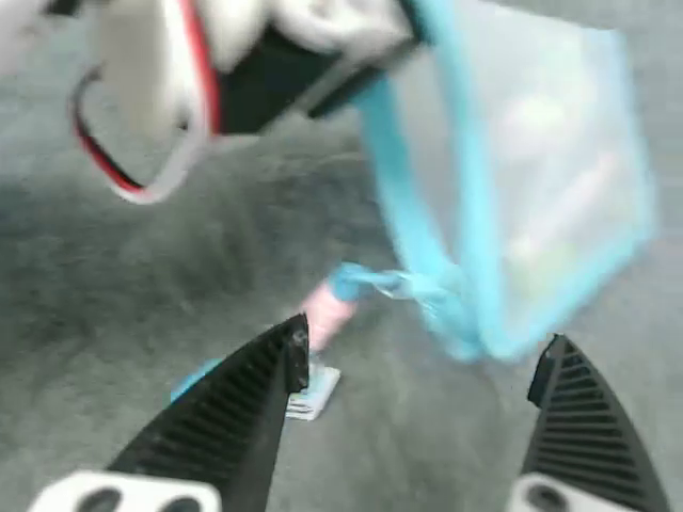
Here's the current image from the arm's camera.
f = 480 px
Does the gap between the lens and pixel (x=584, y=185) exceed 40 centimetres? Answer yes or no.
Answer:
no
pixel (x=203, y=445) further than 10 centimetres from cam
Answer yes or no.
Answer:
no
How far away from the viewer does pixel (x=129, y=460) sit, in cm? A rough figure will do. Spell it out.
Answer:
eight centimetres
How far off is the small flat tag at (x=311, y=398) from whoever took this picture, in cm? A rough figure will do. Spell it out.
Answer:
twenty-two centimetres
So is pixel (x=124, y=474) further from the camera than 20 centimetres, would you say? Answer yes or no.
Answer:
no
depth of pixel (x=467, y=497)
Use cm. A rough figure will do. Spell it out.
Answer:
twenty-four centimetres
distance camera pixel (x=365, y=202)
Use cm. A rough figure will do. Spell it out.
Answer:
twenty-four centimetres
